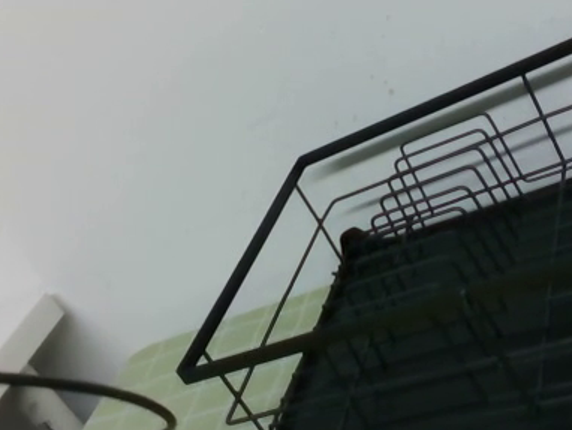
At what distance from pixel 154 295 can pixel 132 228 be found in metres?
0.084

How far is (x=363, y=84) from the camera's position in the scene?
2.566ft

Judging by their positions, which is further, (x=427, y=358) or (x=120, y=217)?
(x=120, y=217)

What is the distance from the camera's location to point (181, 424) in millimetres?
782

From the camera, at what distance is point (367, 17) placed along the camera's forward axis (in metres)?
0.750

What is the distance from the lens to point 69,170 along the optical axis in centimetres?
92.5

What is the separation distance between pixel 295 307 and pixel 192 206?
0.146 meters

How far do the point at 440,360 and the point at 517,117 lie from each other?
241 millimetres

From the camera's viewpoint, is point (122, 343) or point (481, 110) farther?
point (122, 343)

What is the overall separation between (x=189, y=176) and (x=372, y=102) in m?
0.203

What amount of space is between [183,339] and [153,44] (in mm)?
309

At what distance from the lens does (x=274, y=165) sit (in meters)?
0.850

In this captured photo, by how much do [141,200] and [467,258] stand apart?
1.151 feet

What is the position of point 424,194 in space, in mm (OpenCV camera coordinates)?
(126, -19, 817)

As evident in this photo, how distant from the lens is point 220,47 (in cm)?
80.3

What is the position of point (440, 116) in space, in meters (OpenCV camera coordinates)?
(0.134, -0.085, 0.778)

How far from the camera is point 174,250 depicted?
93.4 centimetres

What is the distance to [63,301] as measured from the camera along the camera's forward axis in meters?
1.029

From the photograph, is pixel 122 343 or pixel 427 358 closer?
pixel 427 358

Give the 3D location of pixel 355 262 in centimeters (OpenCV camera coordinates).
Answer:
(6.4, 4.4, 81.7)

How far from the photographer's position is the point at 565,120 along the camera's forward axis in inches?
29.69
